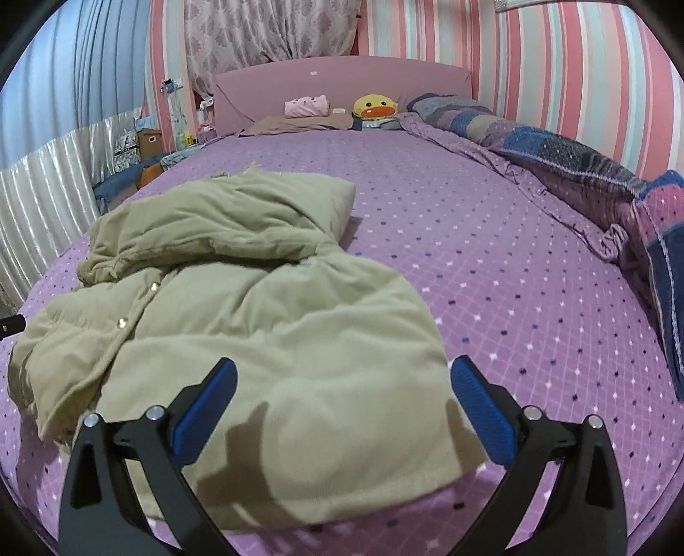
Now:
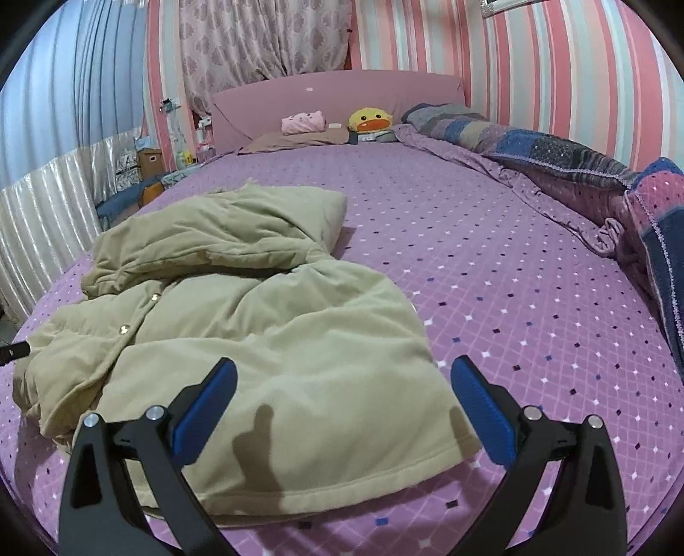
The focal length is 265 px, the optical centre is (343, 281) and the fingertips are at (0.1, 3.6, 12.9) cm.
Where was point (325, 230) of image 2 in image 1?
[334, 220]
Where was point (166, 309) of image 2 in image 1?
[167, 302]
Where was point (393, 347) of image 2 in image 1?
[411, 351]
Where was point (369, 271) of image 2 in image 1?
[383, 268]
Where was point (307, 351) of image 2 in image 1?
[319, 352]
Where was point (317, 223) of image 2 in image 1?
[326, 213]
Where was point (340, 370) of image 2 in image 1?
[357, 375]
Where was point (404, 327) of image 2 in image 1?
[422, 331]
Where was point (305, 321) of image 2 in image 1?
[316, 320]
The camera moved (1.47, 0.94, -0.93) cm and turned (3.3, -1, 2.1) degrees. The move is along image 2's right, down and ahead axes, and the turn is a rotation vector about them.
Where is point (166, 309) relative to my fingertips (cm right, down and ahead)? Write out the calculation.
Match in image 1: (167, 302)
Lens distortion: too large to triangulate
Estimated depth ≈ 22.4 cm
Right of the camera ≈ -17.9 cm
Down from the camera ≈ 2.9 cm
Offset = (right, down, depth) − fingertips = (-17.9, 2.9, 22.4) − (0.1, 3.6, 12.9) = (-18.0, -0.7, 9.5) cm
Between the fingers? no
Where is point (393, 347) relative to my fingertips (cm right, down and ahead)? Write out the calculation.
Match in image 1: (411, 351)
Lens distortion: too large to triangulate
Estimated depth ≈ 15.8 cm
Right of the camera ≈ 3.1 cm
Down from the camera ≈ 4.1 cm
Offset = (right, down, depth) − fingertips = (3.1, 4.1, 15.8) − (0.1, 3.6, 12.9) = (3.0, 0.5, 2.9) cm
Between the fingers? no
